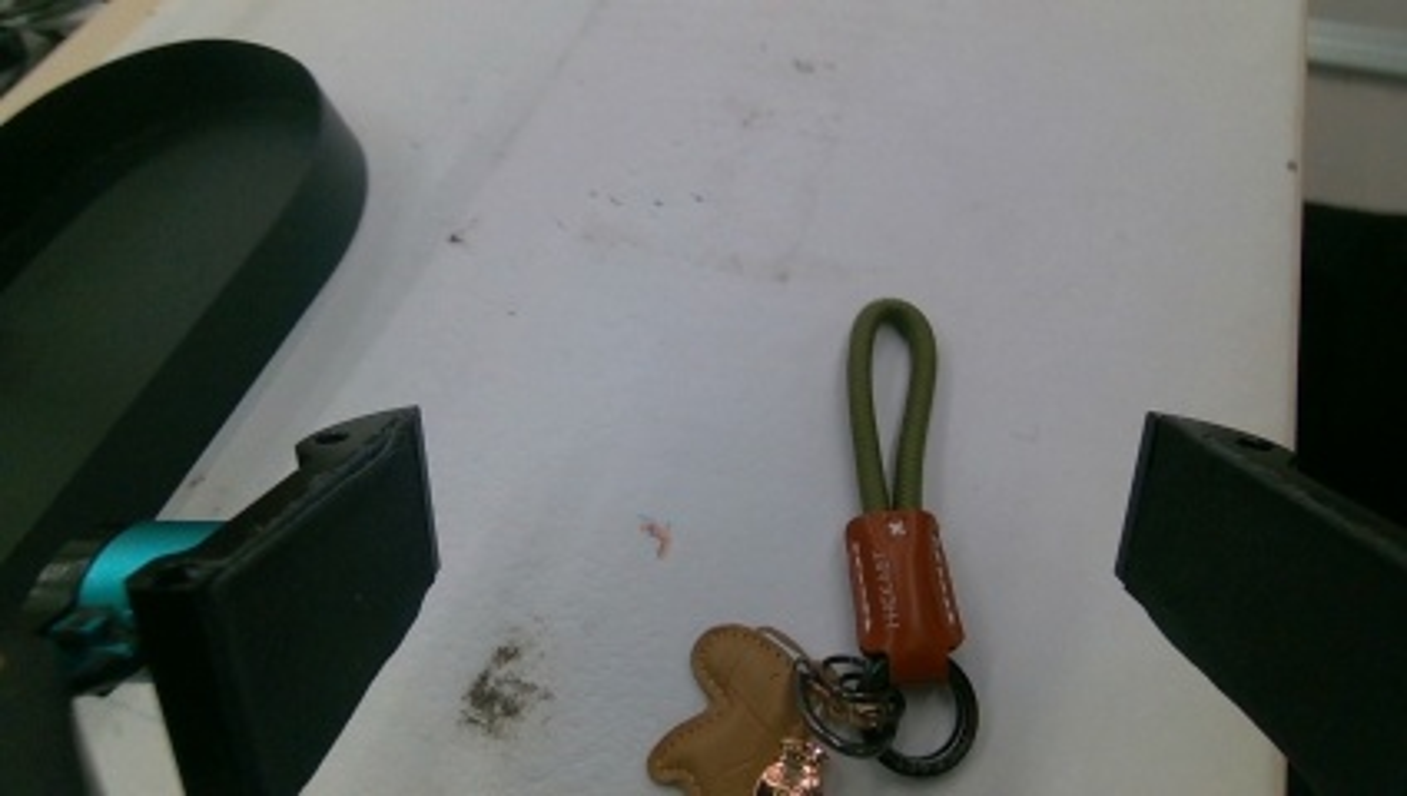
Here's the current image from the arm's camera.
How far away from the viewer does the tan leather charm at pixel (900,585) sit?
About 165 mm.
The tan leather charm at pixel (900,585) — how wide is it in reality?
About 22 mm.
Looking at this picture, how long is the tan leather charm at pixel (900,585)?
About 38 mm.
